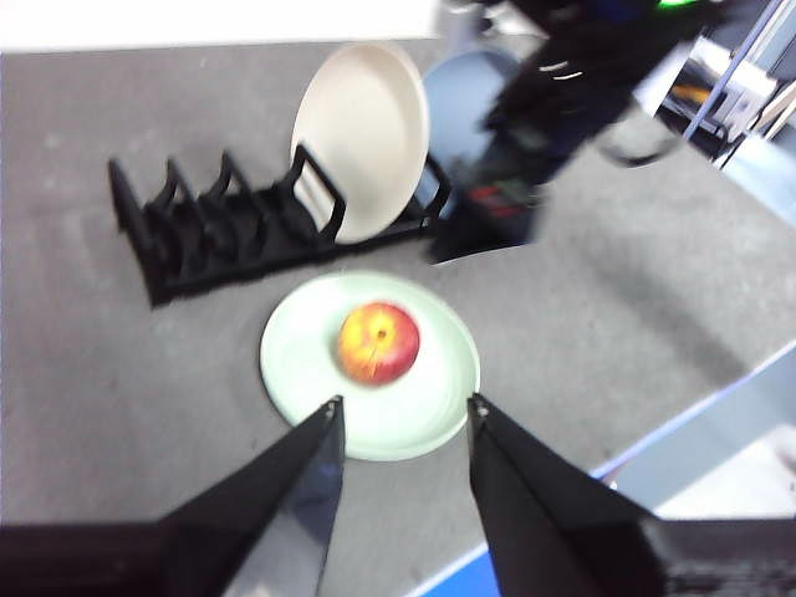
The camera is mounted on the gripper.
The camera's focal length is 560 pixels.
Left of the end effector or right of it, where's the apple @ 379,342? Answer: Left.
Must the end effector translate rightward to align with the plate @ 299,384? (yes/no) Answer: No.
By how much should the gripper move forward to bring its tips level with the plate @ 299,384? Give it in centimetres. Round it. Answer: 33 centimetres.
